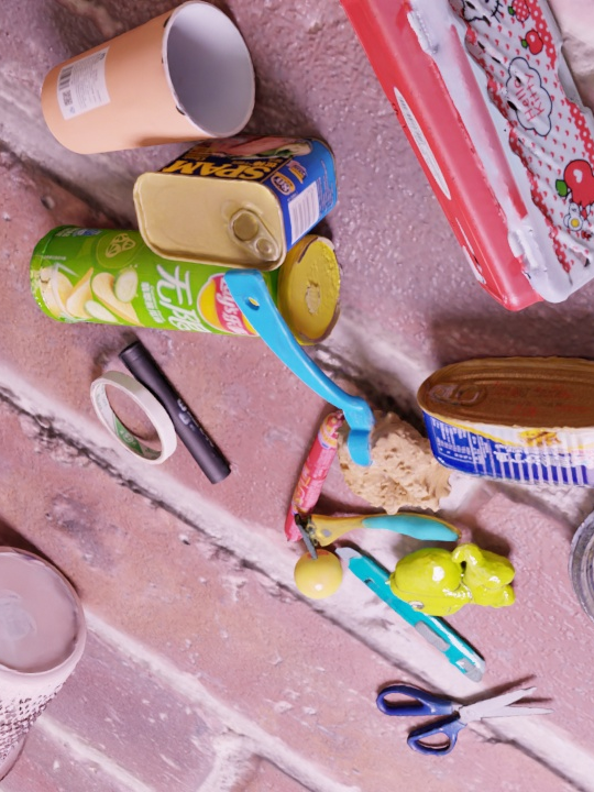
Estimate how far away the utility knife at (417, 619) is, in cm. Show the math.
Edge pixels: (340, 547), (482, 676)
Actual size parallel to the image plane: about 15.6 cm
Apparent size = sqrt((482 - 340)^2 + (676 - 547)^2) = 192 px
Focal length: about 1010 px
Distance = focal length * actual size / apparent size = 1010 * 15.6 / 192 = 82.1 cm
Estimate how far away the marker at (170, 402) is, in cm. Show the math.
Edge pixels: (127, 345), (224, 479)
Actual size parallel to the image plane: about 13.2 cm
Apparent size = sqrt((224 - 127)^2 + (479 - 345)^2) = 165 px
Distance = focal length * actual size / apparent size = 1010 * 13.2 / 165 = 80.8 cm
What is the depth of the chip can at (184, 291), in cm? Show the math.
Edge pixels: (30, 279), (339, 291)
Actual size parallel to the image plane: about 21.3 cm
Apparent size = sqrt((339 - 30)^2 + (291 - 279)^2) = 309 px
Distance = focal length * actual size / apparent size = 1010 * 21.3 / 309 = 69.6 cm
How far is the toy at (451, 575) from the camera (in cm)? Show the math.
Edge pixels: (390, 587), (515, 572)
Actual size parallel to the image plane: about 9.6 cm
Apparent size = sqrt((515 - 390)^2 + (587 - 572)^2) = 126 px
Distance = focal length * actual size / apparent size = 1010 * 9.6 / 126 = 77.0 cm
